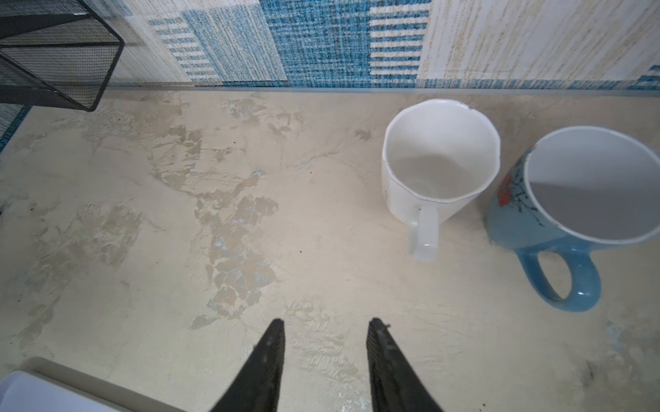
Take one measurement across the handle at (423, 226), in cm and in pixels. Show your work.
Real span ≈ 3.9 cm
Edges: (423, 205), (423, 261)
Apparent span = 261 − 205 = 56 px
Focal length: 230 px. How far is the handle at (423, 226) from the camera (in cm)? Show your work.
Depth = focal length × real span / apparent span = 230 × 3.9 / 56 = 16.0 cm
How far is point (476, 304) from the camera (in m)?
0.23
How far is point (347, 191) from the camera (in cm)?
30.0
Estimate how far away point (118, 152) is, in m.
0.41
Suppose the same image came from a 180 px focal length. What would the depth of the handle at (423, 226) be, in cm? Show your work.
Depth = focal length × real span / apparent span = 180 × 3.9 / 56 = 12.5 cm
